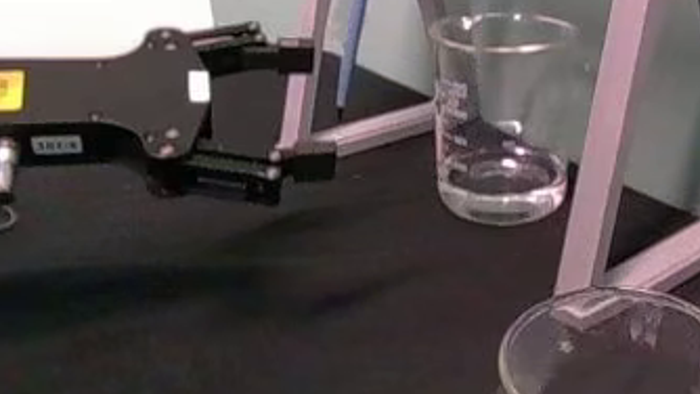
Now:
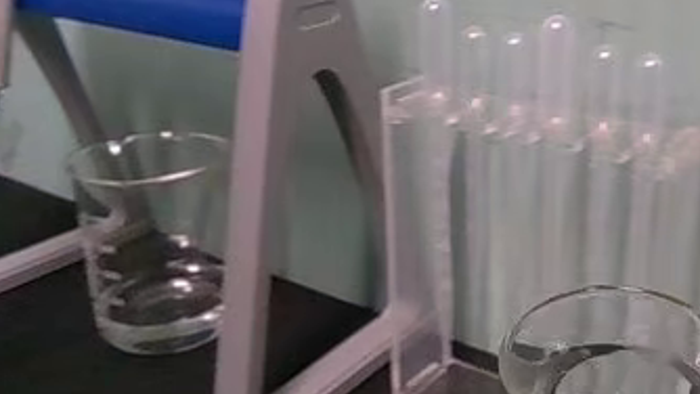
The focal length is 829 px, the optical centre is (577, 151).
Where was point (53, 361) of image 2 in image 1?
[402, 215]
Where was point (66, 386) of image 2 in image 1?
[414, 238]
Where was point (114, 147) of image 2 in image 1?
[466, 23]
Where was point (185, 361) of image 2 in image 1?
[518, 233]
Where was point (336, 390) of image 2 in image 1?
[668, 280]
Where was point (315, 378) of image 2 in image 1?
[647, 264]
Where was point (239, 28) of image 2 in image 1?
out of view
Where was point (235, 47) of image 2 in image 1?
out of view
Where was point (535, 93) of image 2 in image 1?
out of view
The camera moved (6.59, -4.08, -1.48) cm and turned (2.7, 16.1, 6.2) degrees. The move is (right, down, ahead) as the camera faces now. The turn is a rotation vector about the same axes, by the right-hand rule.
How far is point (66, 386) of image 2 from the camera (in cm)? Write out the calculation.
Same point in image 1: (414, 238)
Lens distortion: too large to triangulate
Estimated depth ~ 46.7 cm
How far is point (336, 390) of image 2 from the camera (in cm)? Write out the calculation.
Same point in image 1: (668, 280)
Lens distortion: small
Without the rotation = (668, 280) rotated by (-2.7, -16.1, -6.2) degrees = (449, 323)
Disparity in x = 449 - 336 = 113 px
Pixels from centre = 449 - 577 = -128 px
Depth = (focal length * move right - pixels from centre * move ahead) / disparity = (829 * 6.59 - (-128) * (-1.48)) / 113 = (5463.11 - 189.44) / 113 = 5273.67 / 113 = 46.7 cm
